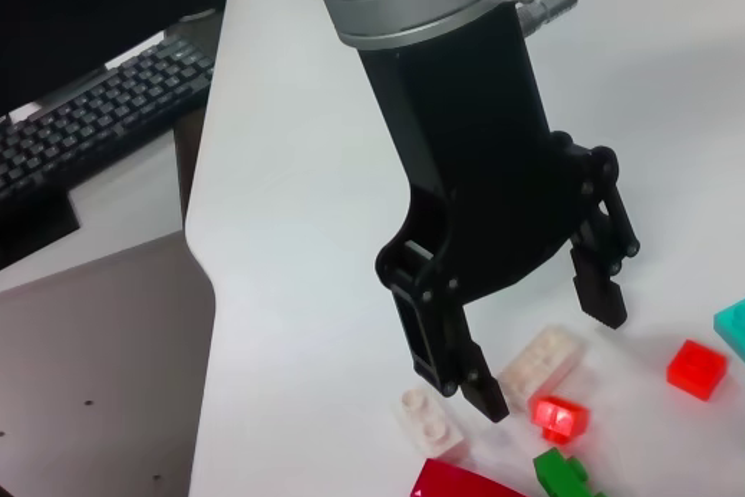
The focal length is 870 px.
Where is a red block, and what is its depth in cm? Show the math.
Location: (560, 418)
Edge pixels: (529, 409), (584, 431)
Size in the image = √((584 - 529)² + (431 - 409)²) = 59 px
Physical size ≈ 2.1 cm
Depth = focal length × physical size / size in the image = 870 × 2.1 / 59 = 31.0 cm
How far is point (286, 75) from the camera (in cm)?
52.1
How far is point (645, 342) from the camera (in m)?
0.334
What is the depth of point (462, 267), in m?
0.262
